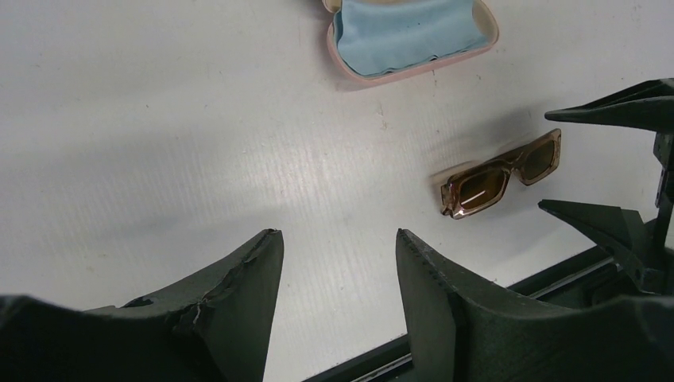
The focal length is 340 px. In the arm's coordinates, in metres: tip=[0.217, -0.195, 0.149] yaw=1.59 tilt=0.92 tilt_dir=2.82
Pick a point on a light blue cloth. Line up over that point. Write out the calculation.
Light blue cloth: at (392, 36)
Where the gripper would land: (280, 220)
Error right in the image ≈ 0.090 m
Error up in the image ≈ 0.152 m
Image right, in the arm's axes = (cos(yaw), sin(yaw)) = (cos(1.59), sin(1.59)) = (-0.019, 1.000)
Image up, in the arm's axes = (-sin(yaw), cos(yaw)) = (-1.000, -0.019)
Move = error right · image right + error up · image up = 0.090 · (-0.019, 1.000) + 0.152 · (-1.000, -0.019) = (-0.154, 0.087) m
New position = tip + move = (0.217, -0.195) + (-0.154, 0.087) = (0.063, -0.108) m
Distance to move = √((-0.154)² + 0.087²) = 0.177 m
Lined up before the move (within 0.02 m)? 0.177 ≥ 0.02, so no
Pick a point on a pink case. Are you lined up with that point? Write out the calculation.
Pink case: at (485, 21)
Where the gripper would land: (280, 220)
Error right in the image ≈ 0.179 m
Error up in the image ≈ 0.177 m
Image right, in the arm's axes = (cos(yaw), sin(yaw)) = (cos(1.59), sin(1.59)) = (-0.019, 1.000)
Image up, in the arm's axes = (-sin(yaw), cos(yaw)) = (-1.000, -0.019)
Move = error right · image right + error up · image up = 0.179 · (-0.019, 1.000) + 0.177 · (-1.000, -0.019) = (-0.180, 0.176) m
New position = tip + move = (0.217, -0.195) + (-0.180, 0.176) = (0.037, -0.019) m
Distance to move = √((-0.180)² + 0.176²) = 0.252 m
Lined up (within 0.02 m)? 0.252 ≥ 0.02, so no
